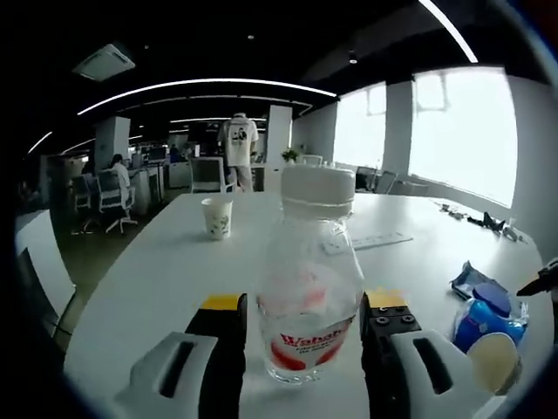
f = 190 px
Which sits in front relative to the camera, the flat white strip seen at x=365, y=241 or the white table seen at x=157, y=288?
=> The white table
distance from camera to the point at x=392, y=145? Round it.
=> ~273 cm
Can you tell how far the point at x=257, y=274 is from the camera? Round it.
=> ~28 cm
Find the distance between the point at x=332, y=60 and the camera. Round it.
=> ~258 cm
